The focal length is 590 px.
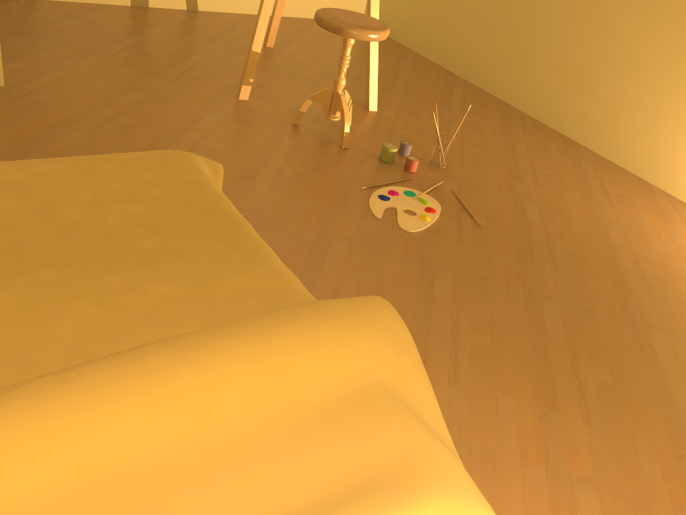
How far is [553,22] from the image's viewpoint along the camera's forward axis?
370 cm

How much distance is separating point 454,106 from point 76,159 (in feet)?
9.22

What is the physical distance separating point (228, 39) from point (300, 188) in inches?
76.3

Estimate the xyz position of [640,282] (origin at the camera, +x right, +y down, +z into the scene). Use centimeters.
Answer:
(120, 10, 240)

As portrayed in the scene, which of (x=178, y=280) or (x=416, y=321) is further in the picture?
(x=416, y=321)

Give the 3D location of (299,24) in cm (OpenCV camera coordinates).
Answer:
(-34, -181, 462)

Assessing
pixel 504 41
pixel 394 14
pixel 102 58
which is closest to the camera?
pixel 102 58

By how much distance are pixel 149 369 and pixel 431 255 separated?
1.51 meters

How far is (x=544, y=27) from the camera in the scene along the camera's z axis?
3761 millimetres

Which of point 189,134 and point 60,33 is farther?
point 60,33

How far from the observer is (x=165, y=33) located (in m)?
3.72

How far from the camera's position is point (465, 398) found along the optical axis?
1636mm

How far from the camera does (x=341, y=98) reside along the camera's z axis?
2819 millimetres

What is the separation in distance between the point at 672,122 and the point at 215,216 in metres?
2.90

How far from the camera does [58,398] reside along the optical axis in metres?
0.77

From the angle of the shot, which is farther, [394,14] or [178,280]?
[394,14]

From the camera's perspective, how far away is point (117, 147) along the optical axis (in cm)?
237

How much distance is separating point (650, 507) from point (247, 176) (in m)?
1.77

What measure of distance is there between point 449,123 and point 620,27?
1.09 m

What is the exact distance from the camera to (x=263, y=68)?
3.56 meters

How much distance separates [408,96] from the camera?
147 inches

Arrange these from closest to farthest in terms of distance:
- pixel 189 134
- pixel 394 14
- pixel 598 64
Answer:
pixel 189 134, pixel 598 64, pixel 394 14

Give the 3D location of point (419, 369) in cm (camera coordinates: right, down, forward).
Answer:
(14, 21, 110)
